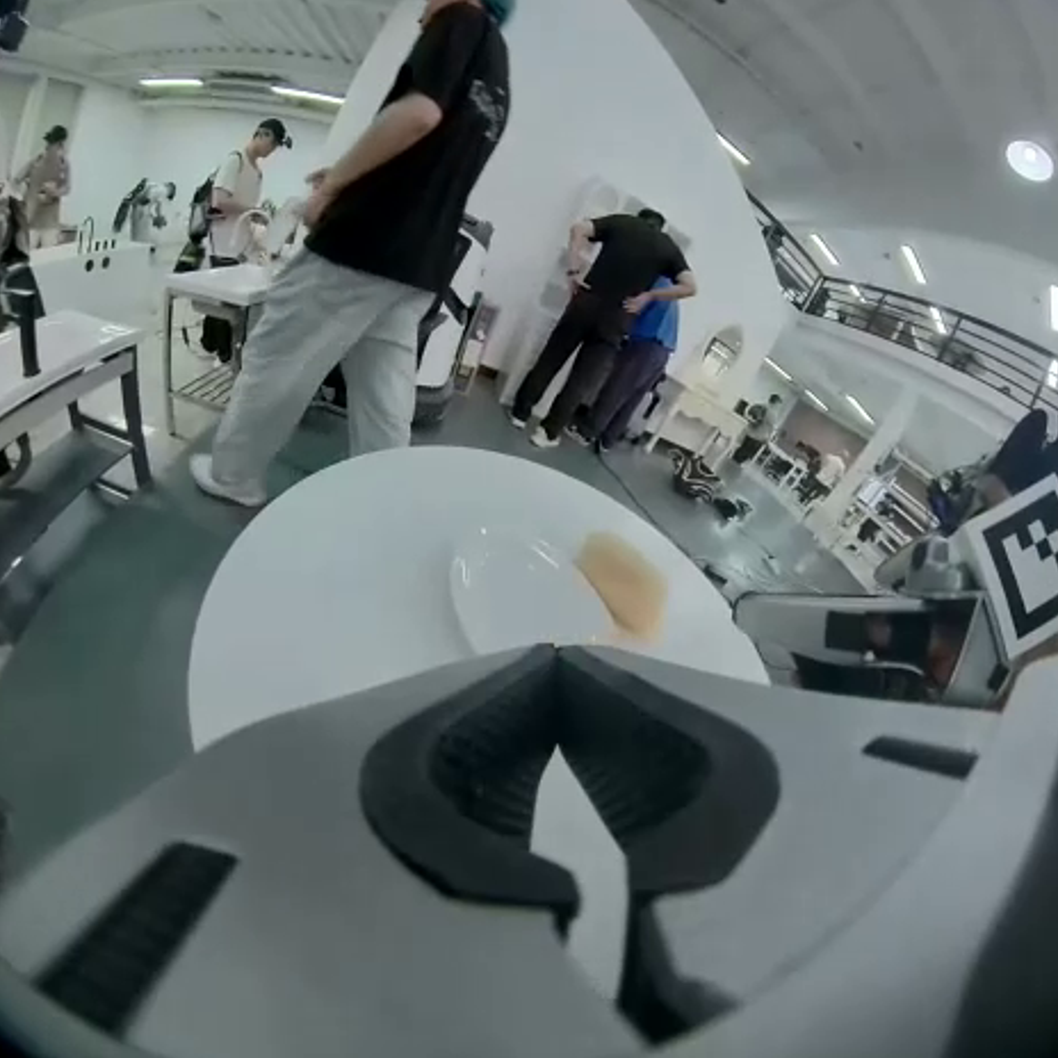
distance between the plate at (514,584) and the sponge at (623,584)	0.098 meters
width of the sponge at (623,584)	0.056 meters
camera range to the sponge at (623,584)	0.298 meters
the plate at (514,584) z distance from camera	0.292 meters
